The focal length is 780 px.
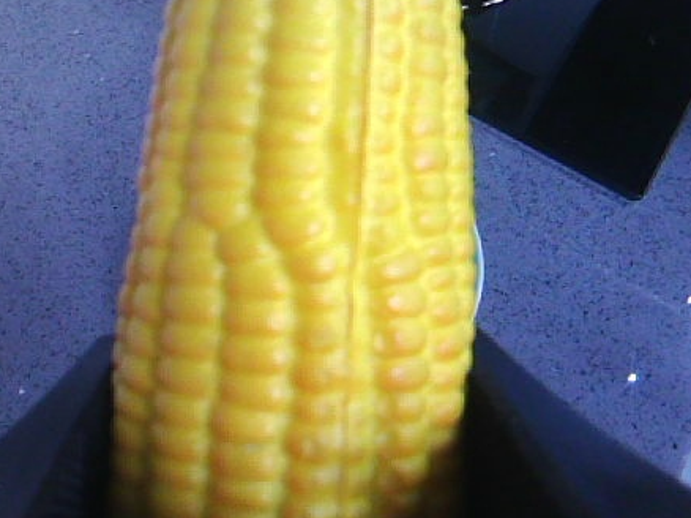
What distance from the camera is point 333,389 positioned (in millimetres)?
87

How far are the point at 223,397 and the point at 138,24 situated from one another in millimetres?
535

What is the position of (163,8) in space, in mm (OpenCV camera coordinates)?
(-140, -192, 575)

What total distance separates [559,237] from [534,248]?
21mm

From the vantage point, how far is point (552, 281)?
51.2cm

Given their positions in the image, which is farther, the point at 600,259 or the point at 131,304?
the point at 600,259

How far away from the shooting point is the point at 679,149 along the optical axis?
0.58m

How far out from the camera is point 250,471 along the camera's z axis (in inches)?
3.40

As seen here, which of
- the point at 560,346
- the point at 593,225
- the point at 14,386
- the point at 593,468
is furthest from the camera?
the point at 593,225

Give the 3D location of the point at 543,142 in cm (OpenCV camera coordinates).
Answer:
(13.9, -8.2, 56.1)

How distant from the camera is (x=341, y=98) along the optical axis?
0.09 m

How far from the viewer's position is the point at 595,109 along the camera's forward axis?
0.58m

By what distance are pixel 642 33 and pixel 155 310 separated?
617 millimetres

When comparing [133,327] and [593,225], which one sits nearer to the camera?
[133,327]

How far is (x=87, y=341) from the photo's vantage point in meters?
0.45

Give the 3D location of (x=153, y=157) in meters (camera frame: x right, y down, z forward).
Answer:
(-0.023, -0.012, 0.092)

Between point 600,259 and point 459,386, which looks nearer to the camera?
point 459,386

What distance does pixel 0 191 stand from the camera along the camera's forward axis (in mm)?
484

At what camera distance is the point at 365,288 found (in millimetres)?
88

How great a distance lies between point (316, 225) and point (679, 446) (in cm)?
44.9

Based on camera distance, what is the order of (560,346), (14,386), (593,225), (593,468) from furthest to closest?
1. (593,225)
2. (560,346)
3. (14,386)
4. (593,468)
